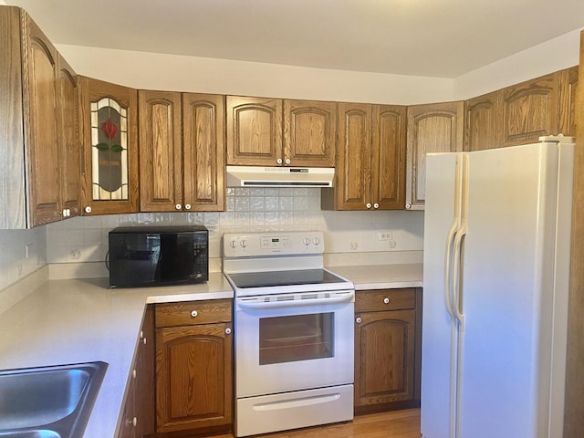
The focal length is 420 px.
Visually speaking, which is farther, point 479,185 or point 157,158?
point 157,158

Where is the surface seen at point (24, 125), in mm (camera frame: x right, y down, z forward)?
(-876, -306, 1366)

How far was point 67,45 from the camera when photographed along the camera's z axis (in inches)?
103

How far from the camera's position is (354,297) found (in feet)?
8.55

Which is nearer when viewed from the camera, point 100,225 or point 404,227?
point 100,225

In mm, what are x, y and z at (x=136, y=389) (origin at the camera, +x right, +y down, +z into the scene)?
(-673, 737, 1808)

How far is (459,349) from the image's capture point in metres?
2.06

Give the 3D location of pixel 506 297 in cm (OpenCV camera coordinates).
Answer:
(91, 33, 176)

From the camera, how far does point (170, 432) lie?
242 centimetres

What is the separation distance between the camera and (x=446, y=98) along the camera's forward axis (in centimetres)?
335

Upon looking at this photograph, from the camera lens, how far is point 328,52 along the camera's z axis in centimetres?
272

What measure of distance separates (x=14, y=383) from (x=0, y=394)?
0.04 meters

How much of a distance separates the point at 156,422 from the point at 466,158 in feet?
7.21

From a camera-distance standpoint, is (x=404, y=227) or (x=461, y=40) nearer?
(x=461, y=40)

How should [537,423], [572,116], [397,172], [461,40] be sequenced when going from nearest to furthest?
[537,423] → [572,116] → [461,40] → [397,172]

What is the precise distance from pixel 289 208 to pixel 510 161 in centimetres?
165

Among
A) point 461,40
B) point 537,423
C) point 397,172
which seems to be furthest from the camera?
point 397,172

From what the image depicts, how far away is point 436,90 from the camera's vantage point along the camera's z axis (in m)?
3.33

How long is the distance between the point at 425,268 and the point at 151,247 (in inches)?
62.7

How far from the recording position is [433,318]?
7.40ft

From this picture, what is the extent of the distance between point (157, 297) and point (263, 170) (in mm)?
1010

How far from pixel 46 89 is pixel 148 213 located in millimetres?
1343

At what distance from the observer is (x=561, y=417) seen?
67.1 inches
